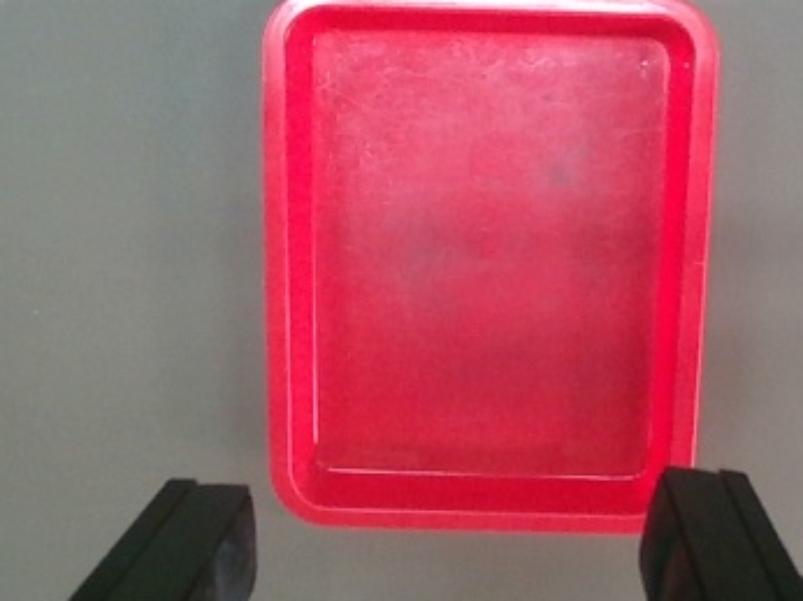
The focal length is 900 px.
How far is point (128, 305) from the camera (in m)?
0.575
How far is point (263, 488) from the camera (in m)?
0.594
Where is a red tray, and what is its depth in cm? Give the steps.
Pixel: (490, 158)
Edge pixels: (267, 254), (703, 265)
Size in pixels = √((703 − 267)² + (265 − 254)²) = 436 px
Actual size ≈ 26.3 cm
Depth = focal length × actual size / size in pixels = 900 × 26.3 / 436 = 54.3 cm
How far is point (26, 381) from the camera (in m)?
0.584
